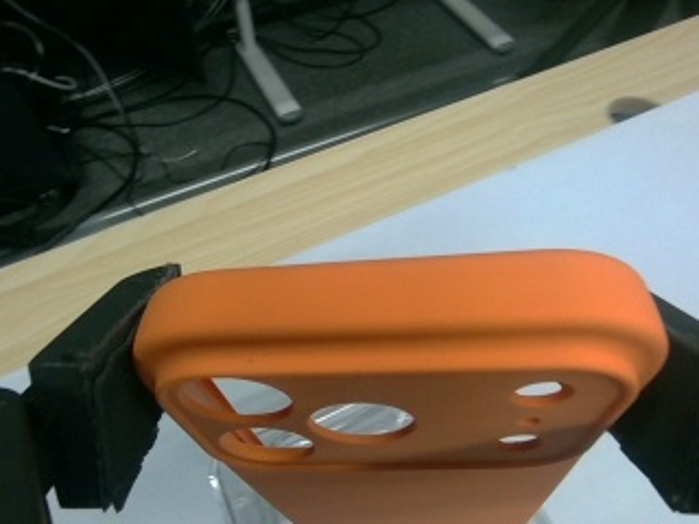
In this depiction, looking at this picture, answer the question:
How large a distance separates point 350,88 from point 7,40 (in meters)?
0.938

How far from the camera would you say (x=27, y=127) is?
105.5cm

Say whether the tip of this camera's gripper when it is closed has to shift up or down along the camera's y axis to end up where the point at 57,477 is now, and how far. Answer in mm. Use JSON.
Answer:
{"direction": "down", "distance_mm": 25}

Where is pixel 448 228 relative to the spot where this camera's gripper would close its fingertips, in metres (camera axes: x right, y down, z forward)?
(0.061, -0.030, 0.205)

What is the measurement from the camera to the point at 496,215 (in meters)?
0.325

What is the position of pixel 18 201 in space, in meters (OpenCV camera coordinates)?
(-0.831, -0.151, 1.148)

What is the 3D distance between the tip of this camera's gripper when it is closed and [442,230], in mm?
214

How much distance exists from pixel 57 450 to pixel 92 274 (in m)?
0.297

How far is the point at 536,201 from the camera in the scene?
331 mm

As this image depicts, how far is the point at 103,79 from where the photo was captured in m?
1.433

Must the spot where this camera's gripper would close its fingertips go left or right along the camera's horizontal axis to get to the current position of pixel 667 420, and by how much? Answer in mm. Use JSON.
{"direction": "right", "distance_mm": 43}

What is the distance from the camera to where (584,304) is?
0.059 meters

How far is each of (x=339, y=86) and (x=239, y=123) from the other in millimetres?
339

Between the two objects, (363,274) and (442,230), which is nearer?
(363,274)

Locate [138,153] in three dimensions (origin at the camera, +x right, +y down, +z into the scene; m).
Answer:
(-0.608, -0.312, 1.338)

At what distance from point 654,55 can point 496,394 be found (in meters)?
0.515

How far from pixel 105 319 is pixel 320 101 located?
146.5cm

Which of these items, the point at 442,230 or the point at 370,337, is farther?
the point at 442,230

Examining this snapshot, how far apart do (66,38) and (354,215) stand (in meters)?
1.349

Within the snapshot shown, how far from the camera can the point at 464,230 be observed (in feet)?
1.044

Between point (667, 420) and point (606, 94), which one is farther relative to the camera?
point (606, 94)

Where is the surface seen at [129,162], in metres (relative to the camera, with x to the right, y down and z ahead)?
(-0.625, -0.283, 1.320)

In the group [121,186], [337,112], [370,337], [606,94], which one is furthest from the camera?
[337,112]

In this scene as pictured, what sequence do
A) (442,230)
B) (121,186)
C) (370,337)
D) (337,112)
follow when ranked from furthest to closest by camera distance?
1. (337,112)
2. (121,186)
3. (442,230)
4. (370,337)

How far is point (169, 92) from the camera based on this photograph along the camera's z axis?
1475 millimetres

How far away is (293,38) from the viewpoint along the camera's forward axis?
161.9 cm

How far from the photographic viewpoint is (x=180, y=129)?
4.562 ft
